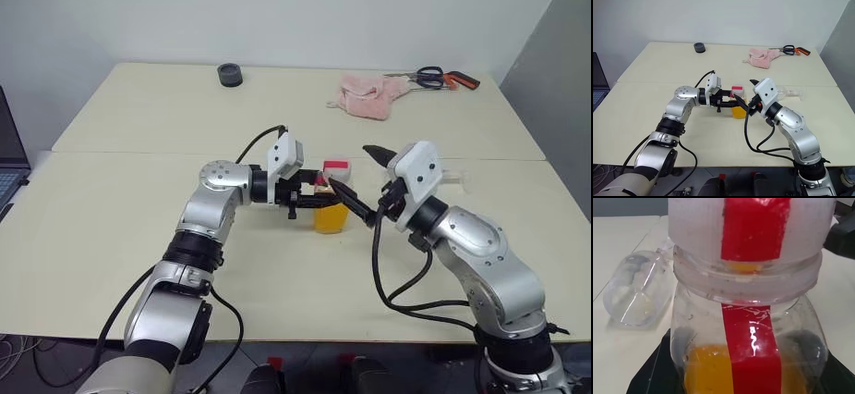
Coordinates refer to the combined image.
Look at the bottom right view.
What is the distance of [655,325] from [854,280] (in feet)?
0.885

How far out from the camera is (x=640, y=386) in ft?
0.196

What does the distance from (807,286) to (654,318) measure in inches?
9.49

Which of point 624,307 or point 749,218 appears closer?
point 749,218

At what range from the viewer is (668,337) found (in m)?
0.074

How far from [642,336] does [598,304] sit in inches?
3.72

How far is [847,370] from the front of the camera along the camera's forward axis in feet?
0.219

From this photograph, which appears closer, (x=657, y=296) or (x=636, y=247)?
(x=657, y=296)

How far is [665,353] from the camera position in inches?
2.71

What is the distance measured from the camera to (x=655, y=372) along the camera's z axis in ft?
0.205

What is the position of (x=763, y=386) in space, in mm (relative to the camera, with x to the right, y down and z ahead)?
(9, 22, 57)

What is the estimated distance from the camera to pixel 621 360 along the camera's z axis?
23.0cm

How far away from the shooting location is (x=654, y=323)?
0.273 m

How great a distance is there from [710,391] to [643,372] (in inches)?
0.75

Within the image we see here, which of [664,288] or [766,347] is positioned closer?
[766,347]

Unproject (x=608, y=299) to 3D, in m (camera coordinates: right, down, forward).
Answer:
(-0.134, 0.004, 0.275)

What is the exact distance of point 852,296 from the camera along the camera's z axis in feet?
1.013

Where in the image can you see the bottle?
[747, 338]
